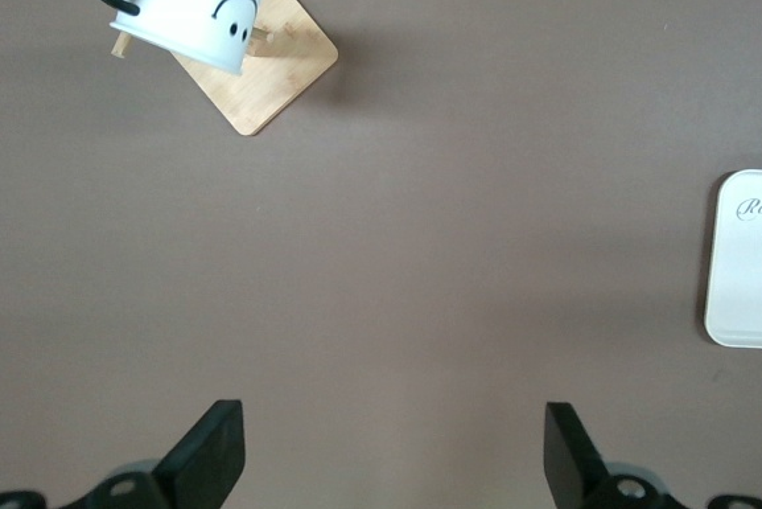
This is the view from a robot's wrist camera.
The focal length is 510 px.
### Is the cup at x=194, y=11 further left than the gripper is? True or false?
true

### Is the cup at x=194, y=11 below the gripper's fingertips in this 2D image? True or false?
False.

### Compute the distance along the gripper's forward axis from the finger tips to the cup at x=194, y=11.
About 20.5 cm, forward only.

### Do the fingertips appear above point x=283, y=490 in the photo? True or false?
True.

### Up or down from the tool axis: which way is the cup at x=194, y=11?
It's up in the gripper's frame.

